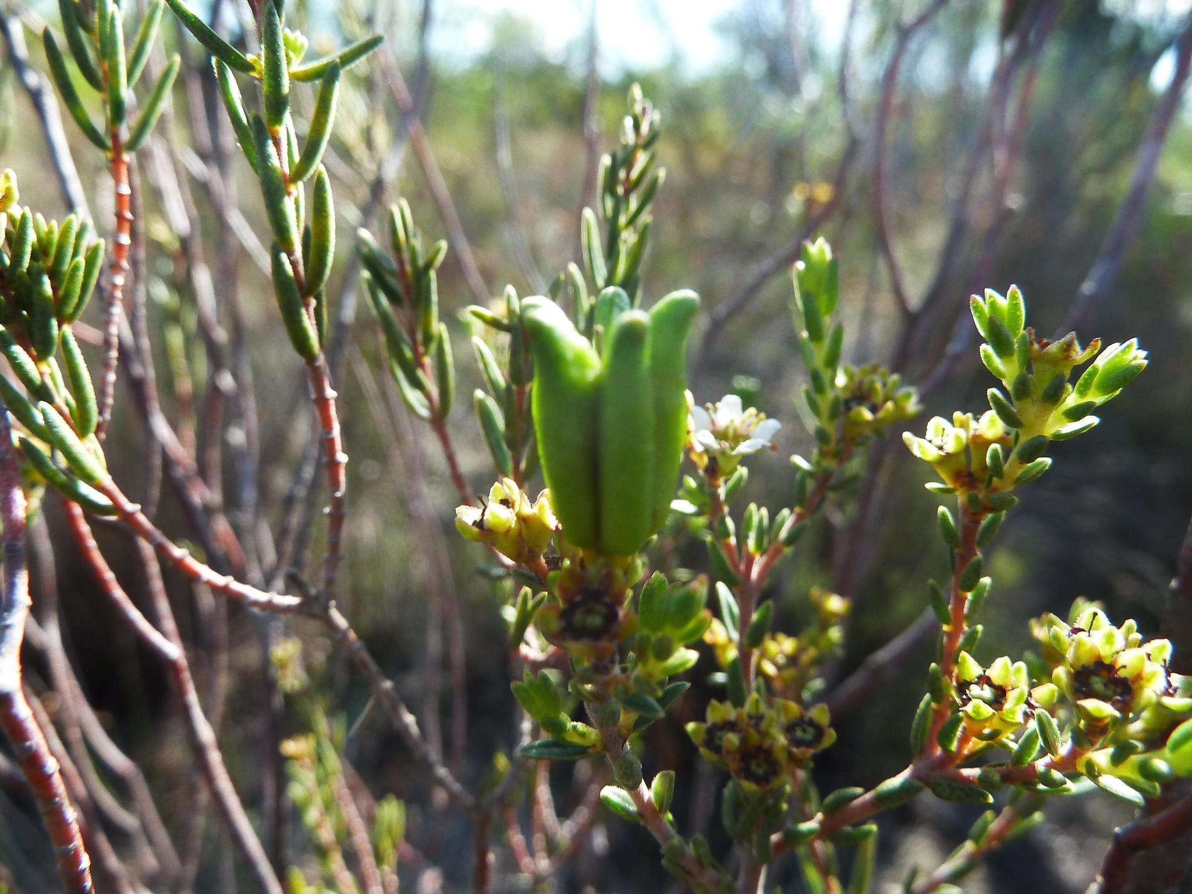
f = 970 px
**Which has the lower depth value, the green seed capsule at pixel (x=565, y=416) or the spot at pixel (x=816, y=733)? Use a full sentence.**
Of the green seed capsule at pixel (x=565, y=416) and the spot at pixel (x=816, y=733), the shallower in depth is the green seed capsule at pixel (x=565, y=416).

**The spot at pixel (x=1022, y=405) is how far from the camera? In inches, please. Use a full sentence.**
The spot at pixel (x=1022, y=405) has a depth from the camera of 2.6 in.

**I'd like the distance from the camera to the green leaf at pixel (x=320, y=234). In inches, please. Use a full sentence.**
Looking through the camera, the green leaf at pixel (x=320, y=234) is about 2.5 in away.

